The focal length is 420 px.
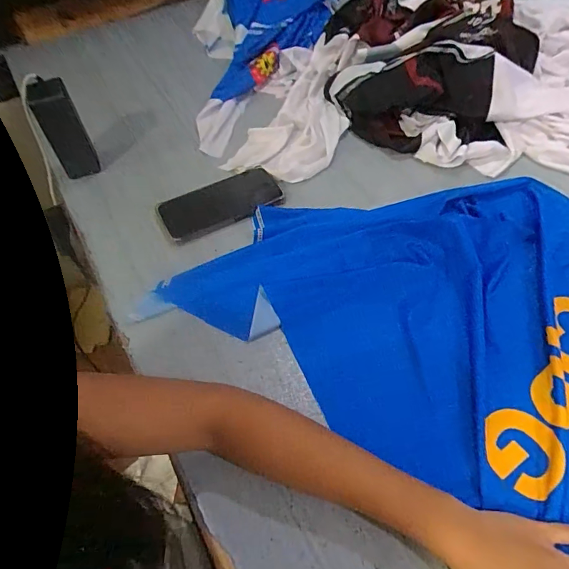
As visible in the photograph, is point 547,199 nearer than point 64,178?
Yes

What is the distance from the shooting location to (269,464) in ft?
1.216

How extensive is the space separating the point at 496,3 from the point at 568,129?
0.275 m

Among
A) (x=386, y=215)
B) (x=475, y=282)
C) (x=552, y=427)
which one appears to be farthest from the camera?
(x=386, y=215)

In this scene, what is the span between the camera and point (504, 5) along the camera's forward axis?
2.374 feet

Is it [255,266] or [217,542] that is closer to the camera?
[217,542]

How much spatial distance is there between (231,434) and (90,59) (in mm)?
909

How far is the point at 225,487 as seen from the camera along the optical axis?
1.265 feet

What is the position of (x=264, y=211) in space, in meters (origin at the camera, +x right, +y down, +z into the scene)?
(-0.028, -0.101, 0.590)

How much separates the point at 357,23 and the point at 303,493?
74.5 cm

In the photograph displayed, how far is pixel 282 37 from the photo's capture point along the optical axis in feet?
2.638

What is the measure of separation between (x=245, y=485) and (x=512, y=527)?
0.733ft

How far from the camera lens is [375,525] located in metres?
0.364

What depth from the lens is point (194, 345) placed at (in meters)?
0.476

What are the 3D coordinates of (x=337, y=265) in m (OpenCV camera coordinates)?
(0.065, -0.023, 0.525)

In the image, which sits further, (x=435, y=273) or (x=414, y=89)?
(x=414, y=89)

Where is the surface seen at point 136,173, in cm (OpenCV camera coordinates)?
(-24.3, -18.2, 69.3)

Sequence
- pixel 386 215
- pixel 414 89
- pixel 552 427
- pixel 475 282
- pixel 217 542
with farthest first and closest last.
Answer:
1. pixel 414 89
2. pixel 386 215
3. pixel 475 282
4. pixel 552 427
5. pixel 217 542

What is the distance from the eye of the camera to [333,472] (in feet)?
1.146

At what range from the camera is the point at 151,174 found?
683mm

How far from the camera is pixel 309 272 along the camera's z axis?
52.2 cm

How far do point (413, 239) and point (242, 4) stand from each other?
2.230 ft

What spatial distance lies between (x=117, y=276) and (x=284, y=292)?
22.1cm
